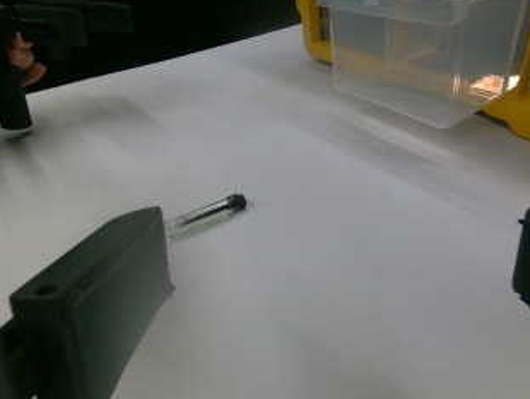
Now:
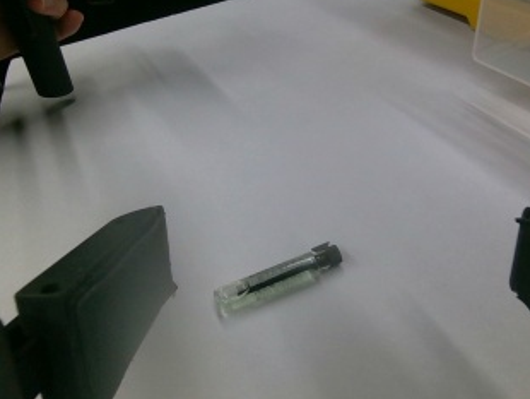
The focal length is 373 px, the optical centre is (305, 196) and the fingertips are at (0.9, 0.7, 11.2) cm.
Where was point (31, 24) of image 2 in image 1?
[3, 73]
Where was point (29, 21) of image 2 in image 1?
[2, 70]
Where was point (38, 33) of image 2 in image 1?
[7, 79]
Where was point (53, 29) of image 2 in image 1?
[20, 77]
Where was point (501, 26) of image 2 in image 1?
[351, 67]
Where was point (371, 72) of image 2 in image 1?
[273, 103]
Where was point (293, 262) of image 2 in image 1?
[213, 205]
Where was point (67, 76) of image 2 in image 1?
[28, 113]
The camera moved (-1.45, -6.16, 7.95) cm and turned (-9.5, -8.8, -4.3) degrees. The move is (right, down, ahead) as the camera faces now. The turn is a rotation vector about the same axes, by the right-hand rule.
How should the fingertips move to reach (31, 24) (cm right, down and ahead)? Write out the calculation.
In image 1: (3, 73)
Lens distortion: small
Without the rotation = (3, 73) rotated by (9.5, 8.8, 4.3) degrees = (82, -3)
Shift in x = 82 - 31 = 51 px
Pixels from centre = 82 - 305 = -223 px
Depth = (focal length * move right - pixels from centre * move ahead) / shift = (373 * (-1.45) - (-223) * 7.95) / 51 = (-540.85 - (-1772.85)) / 51 = 1232 / 51 = 24.2 cm
Right of the camera: about -18.0 cm
Down from the camera: about -11.2 cm
From the fingertips = (right, down, depth) - fingertips = (-18.0, -11.2, 24.2) - (0.9, 0.7, 11.2) = (-18.9, -11.9, 13.0) cm
Between the fingers? no
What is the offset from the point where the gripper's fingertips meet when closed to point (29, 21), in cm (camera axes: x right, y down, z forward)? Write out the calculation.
In image 1: (2, 70)
Lens distortion: small
Without the rotation = (2, 70) rotated by (9.5, 8.8, 4.3) degrees = (81, -6)
Shift in x = 81 - 29 = 52 px
Pixels from centre = 81 - 305 = -224 px
Depth = (focal length * move right - pixels from centre * move ahead) / shift = (373 * (-1.45) - (-224) * 7.95) / 52 = (-540.85 - (-1780.8)) / 52 = 1239.95 / 52 = 23.8 cm
Right of the camera: about -17.8 cm
Down from the camera: about -11.3 cm
From the fingertips = (right, down, depth) - fingertips = (-17.8, -11.3, 23.8) - (0.9, 0.7, 11.2) = (-18.7, -12.0, 12.6) cm
Between the fingers? no
